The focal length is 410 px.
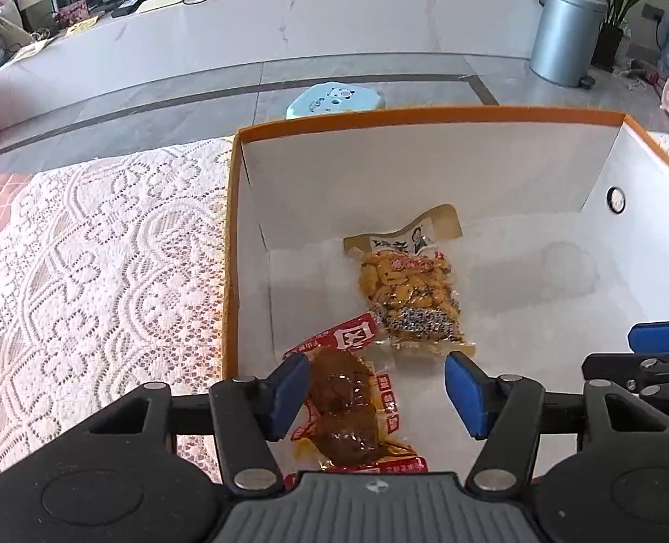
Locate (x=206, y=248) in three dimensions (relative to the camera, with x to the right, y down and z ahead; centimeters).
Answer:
(-10.6, -1.9, 32.5)

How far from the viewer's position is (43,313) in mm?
293

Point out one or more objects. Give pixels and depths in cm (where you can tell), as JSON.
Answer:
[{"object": "blue stool", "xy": [333, 98], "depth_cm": 93.3}, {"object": "grey bin", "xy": [565, 30], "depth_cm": 111.7}, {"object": "lace cloth", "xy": [101, 255]}]

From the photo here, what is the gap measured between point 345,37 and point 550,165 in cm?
133.5

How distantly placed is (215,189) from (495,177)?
246mm

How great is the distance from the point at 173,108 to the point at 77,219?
106.8cm

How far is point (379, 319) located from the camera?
257 mm

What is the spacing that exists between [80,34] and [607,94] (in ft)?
6.945

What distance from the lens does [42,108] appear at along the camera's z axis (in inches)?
53.12

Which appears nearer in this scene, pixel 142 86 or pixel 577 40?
pixel 577 40

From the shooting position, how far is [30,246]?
342 mm

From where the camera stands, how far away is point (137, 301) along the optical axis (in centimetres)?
29.6

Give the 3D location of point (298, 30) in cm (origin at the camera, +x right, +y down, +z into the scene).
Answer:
(-15.1, -88.0, 131.0)

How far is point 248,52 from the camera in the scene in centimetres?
135.8

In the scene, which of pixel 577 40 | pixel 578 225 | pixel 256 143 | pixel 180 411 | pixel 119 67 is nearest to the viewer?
pixel 180 411

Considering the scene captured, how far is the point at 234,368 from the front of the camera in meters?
0.149

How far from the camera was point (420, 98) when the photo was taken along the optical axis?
1.199 metres

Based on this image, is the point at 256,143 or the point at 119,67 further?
the point at 119,67
